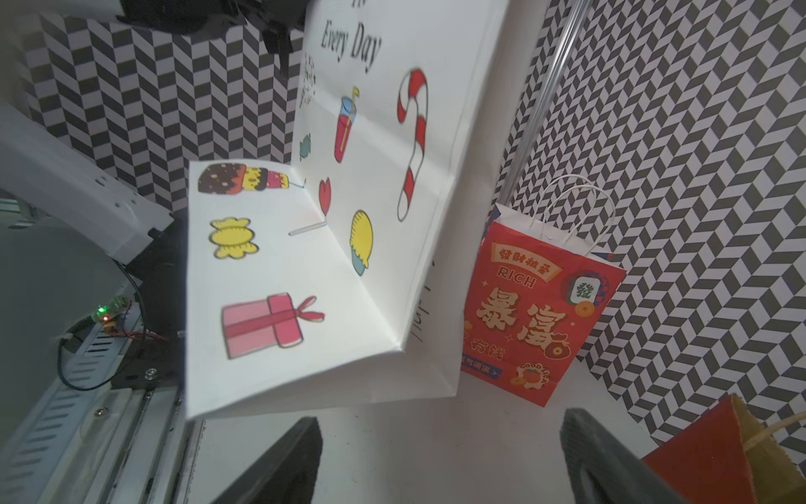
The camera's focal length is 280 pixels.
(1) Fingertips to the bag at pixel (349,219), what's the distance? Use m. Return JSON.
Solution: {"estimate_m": 0.105}
